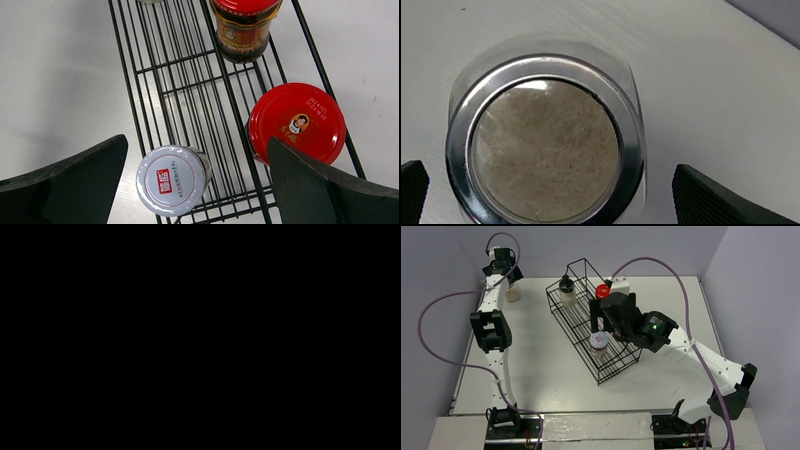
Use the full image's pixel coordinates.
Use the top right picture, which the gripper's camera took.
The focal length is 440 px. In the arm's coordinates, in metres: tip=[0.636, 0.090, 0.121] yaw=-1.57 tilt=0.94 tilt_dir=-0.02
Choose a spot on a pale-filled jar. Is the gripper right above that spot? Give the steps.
Pale-filled jar: at (543, 152)
Spot straight below the gripper: (547, 169)
Gap right in the image ≈ -0.002 m
Gap up in the image ≈ 0.006 m
Image right, in the arm's axes = (cos(yaw), sin(yaw)) = (cos(-1.57), sin(-1.57)) = (0.001, -1.000)
Image up, in the arm's axes = (-sin(yaw), cos(yaw)) = (1.000, 0.001)
Move = gap right · image right + gap up · image up = -0.002 · (0.001, -1.000) + 0.006 · (1.000, 0.001) = (0.006, 0.002) m
Goal = tip + move = (0.636, 0.090) + (0.006, 0.002) = (0.642, 0.092) m
Distance to move = √(0.006² + 0.002²) = 0.006 m
Lined up (within 0.02 m)? 0.006 < 0.02, so yes
